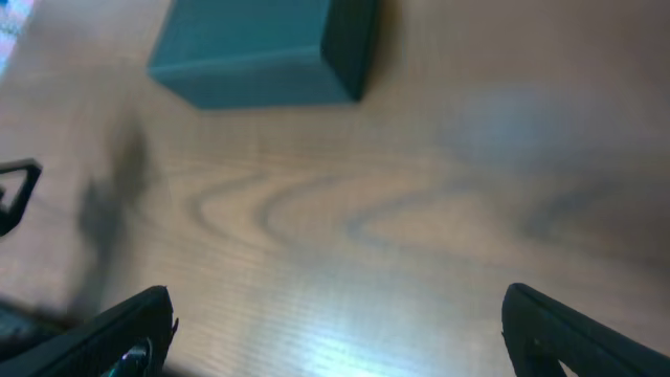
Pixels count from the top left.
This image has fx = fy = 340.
### Where along the depth axis is pixel (367,60), counting from the camera, in m?
Around 0.334 m.

### Can you tell if pixel (74,353) is more than 0.034 m away from the camera? (Y/N)
Y.

### Estimate the distance from the camera to pixel (166,242). In m, please.
Around 0.383 m.

### How far back from the lens is pixel (352,269), in m?
Around 0.282 m.

